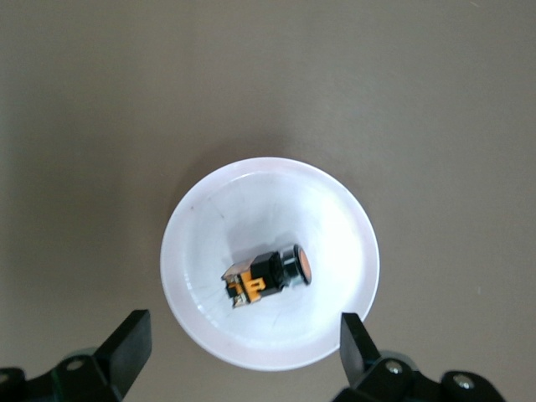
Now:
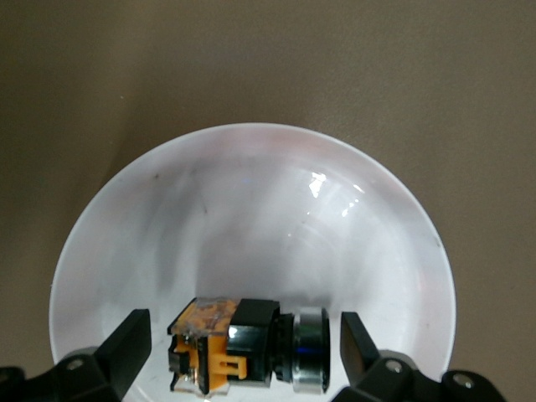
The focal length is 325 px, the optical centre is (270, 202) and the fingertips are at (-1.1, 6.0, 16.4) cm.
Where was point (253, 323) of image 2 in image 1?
[260, 262]
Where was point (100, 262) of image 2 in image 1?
[179, 260]
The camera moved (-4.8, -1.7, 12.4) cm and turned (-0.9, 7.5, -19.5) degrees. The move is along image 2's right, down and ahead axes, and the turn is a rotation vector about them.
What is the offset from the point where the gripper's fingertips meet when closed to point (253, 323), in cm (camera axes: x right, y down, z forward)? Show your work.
Same point in image 1: (260, 262)
Lens distortion: small
With the camera's turn undone = (260, 262) rotated by (0.9, -7.5, 19.5) degrees = (199, 244)
Parallax in y = 244 − 323 = -79 px
Pixels from centre = 244 − 202 = 42 px
Depth = (focal length × move down − pixels from centre × move ahead) ÷ parallax = (325 × (-1.7) − 42 × 12.4) ÷ (-79) = (-552.5 − 520.8) ÷ (-79) = -1073.3 ÷ (-79) = 13.6 cm
Right of the camera = (x − centre x) × depth ÷ focal length = (253 − 270) × 13.6 ÷ 325 = -0.7 cm
Down from the camera = (y − centre y) × depth ÷ focal length = (323 − 202) × 13.6 ÷ 325 = 5.1 cm
From the fingertips = (right, down, depth) − fingertips = (-0.7, 5.1, 13.6) − (-1.1, 6.0, 16.4) = (0.4, -0.9, -2.8) cm
Would the fingertips close on that exact spot? maybe
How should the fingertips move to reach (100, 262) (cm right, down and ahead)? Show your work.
Same point in image 1: (179, 260)
Lens distortion: small
With the camera's turn undone = (179, 260) rotated by (0.9, -7.5, 19.5) degrees = (118, 215)
Parallax in y = 215 − 262 = -47 px
Pixels from centre = 215 − 202 = 13 px
Depth = (focal length × move down − pixels from centre × move ahead) ÷ parallax = (325 × (-1.7) − 13 × 12.4) ÷ (-47) = (-552.5 − 161.2) ÷ (-47) = -713.7 ÷ (-47) = 15.2 cm
Right of the camera = (x − centre x) × depth ÷ focal length = (100 − 270) × 15.2 ÷ 325 = -8.0 cm
Down from the camera = (y − centre y) × depth ÷ focal length = (262 − 202) × 15.2 ÷ 325 = 2.8 cm
From the fingertips = (right, down, depth) − fingertips = (-8.0, 2.8, 15.2) − (-1.1, 6.0, 16.4) = (-6.9, -3.2, -1.2) cm
Would the fingertips close on that exact spot? no
